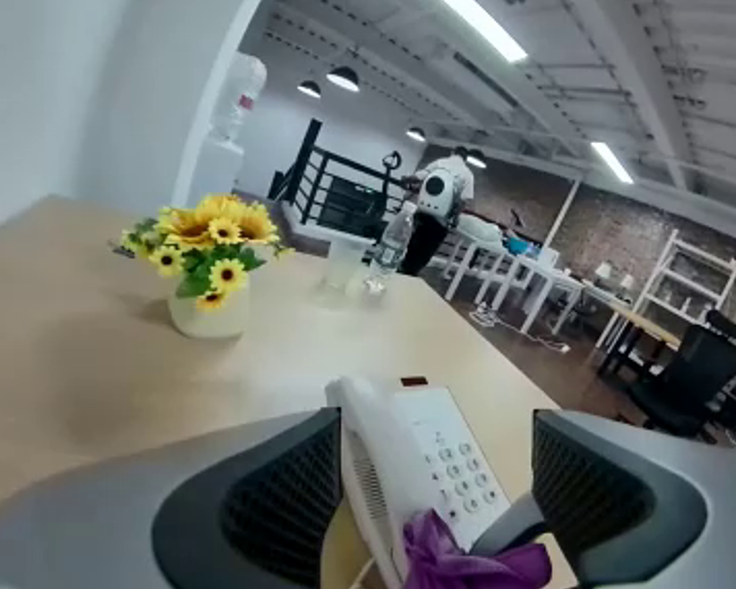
Prompt: I need to know if the point at (x=466, y=129) is closer than 200cm to the camera. (Y/N)
Response: N

Prompt: How long would a straight line from the point at (x=623, y=348) to the point at (x=503, y=133) be in centimetres? Round it.
Response: 387

Prompt: Camera-to-point at (x=282, y=48) range in centimetres? Round it.
Response: 432

